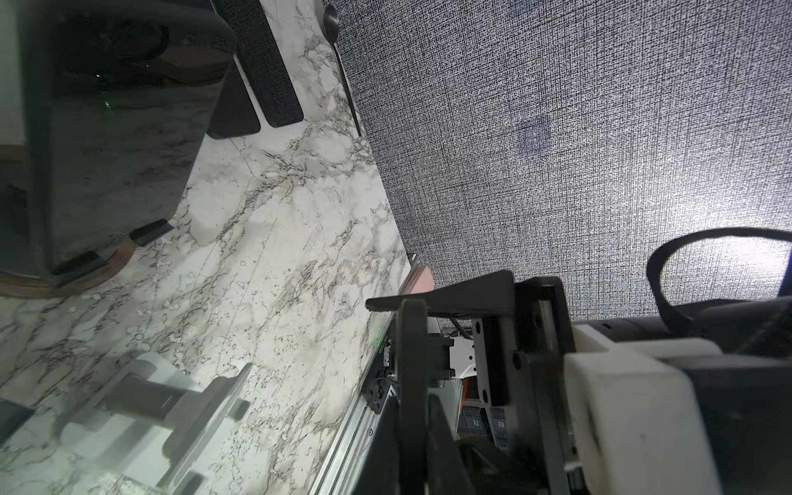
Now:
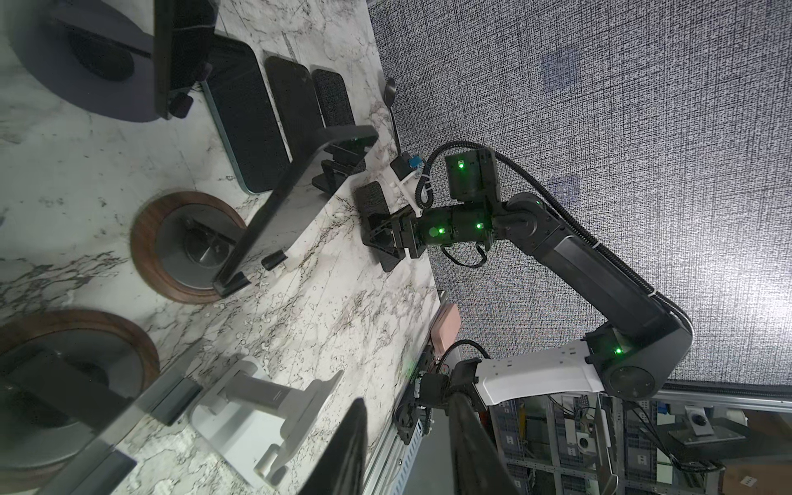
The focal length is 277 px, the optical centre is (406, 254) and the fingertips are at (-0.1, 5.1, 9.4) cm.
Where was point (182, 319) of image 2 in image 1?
[26, 319]
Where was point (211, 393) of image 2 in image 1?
[89, 405]
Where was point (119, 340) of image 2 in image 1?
out of view
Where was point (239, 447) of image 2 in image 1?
[142, 461]
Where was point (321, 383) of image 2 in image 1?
[226, 381]
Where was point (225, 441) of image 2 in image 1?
[123, 457]
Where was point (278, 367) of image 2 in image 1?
[198, 359]
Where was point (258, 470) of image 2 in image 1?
[160, 487]
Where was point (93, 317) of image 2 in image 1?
out of view
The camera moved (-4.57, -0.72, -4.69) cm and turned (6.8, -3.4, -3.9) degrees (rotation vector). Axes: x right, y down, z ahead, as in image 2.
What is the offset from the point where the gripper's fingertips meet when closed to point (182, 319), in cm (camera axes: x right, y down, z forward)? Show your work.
In image 1: (26, 319)
Lens distortion: small
Without the rotation = (26, 319) rotated by (-6.8, 3.4, 3.9) degrees = (56, 324)
Disparity in x = 56 − 182 = -126 px
Pixels from centre = 56 − 406 = -350 px
Depth = (focal length × move right − pixels from centre × move ahead) / disparity = (277 × (-4.57) − (-350) × (-4.69)) / (-126) = (-1265.89 − 1641.5) / (-126) = -2907.39 / (-126) = 23.1 cm
Right of the camera ≈ -18.8 cm
Down from the camera ≈ 5.1 cm
From the fingertips = (right, down, depth) − fingertips = (-18.8, 5.1, 23.1) − (-0.1, 5.1, 9.4) = (-18.7, 0.0, 13.7) cm
Between the fingers? no
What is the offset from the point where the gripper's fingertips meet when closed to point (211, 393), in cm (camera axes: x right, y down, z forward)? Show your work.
In image 1: (89, 405)
Lens distortion: small
Without the rotation = (89, 405) rotated by (-6.8, 3.4, 3.9) degrees = (95, 416)
Disparity in x = 95 − 211 = -116 px
Pixels from centre = 95 − 406 = -311 px
Depth = (focal length × move right − pixels from centre × move ahead) / disparity = (277 × (-4.57) − (-311) × (-4.69)) / (-116) = (-1265.89 − 1458.59) / (-116) = -2724.48 / (-116) = 23.5 cm
Right of the camera ≈ -16.6 cm
Down from the camera ≈ 11.1 cm
From the fingertips = (right, down, depth) − fingertips = (-16.6, 11.1, 23.5) − (-0.1, 5.1, 9.4) = (-16.5, 6.0, 14.1) cm
Between the fingers? no
